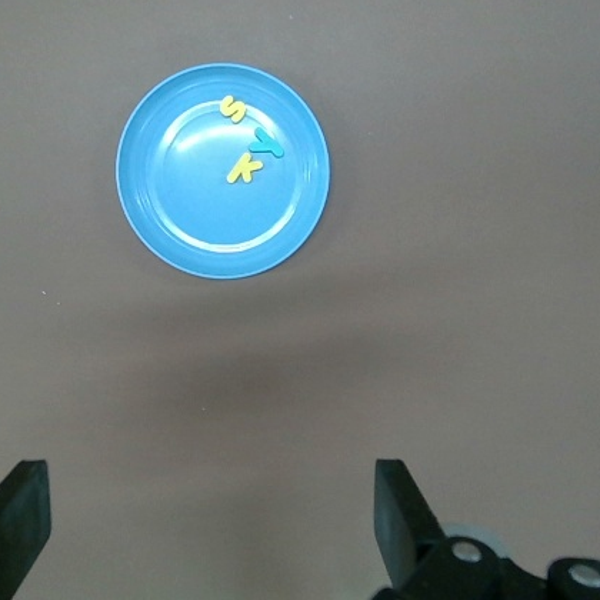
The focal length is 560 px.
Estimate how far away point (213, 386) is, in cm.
56.8
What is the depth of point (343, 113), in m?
0.52
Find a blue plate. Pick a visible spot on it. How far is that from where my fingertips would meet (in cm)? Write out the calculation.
Where the fingertips would meet: at (214, 472), depth ≈ 16.4 cm
Blue plate: at (223, 186), depth ≈ 52.9 cm
Forward = object depth - fingertip depth = 52.9 - 16.4 = 36.5 cm
Right of the fingertips ≈ -1.4 cm
Down from the fingertips ≈ -13.6 cm
Total distance = √(forward² + right² + down²) = √(36.5² + (-1.4)² + (-13.6)²) = 39.0 cm
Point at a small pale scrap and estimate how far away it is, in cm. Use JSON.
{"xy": [246, 165], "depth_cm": 52.5}
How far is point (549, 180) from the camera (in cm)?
53.0
